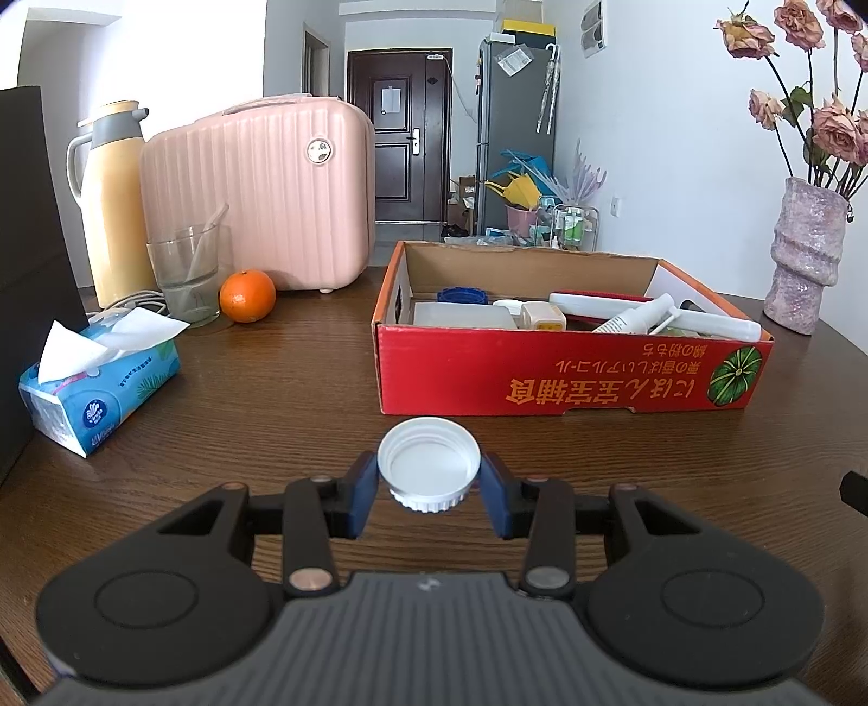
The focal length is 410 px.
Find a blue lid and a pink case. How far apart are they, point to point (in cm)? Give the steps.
Blue lid: pixel (453, 292), depth ≈ 45.4 cm
Pink case: pixel (291, 163), depth ≈ 40.0 cm
Gap in the image plane ≈ 23.5 cm
Depth gap = 45.4 - 40.0 = 5.4 cm
Straight-line distance = sqrt(gap in the image plane^2 + depth gap^2) = sqrt(23.5^2 + 5.4^2) = 24.1 cm
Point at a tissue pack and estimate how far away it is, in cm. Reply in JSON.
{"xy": [119, 385], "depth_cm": 25.2}
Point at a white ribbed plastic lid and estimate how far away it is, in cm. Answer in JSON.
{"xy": [426, 456], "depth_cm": 14.1}
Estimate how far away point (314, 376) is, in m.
0.34
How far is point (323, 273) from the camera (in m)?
0.47
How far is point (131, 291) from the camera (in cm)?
47.9
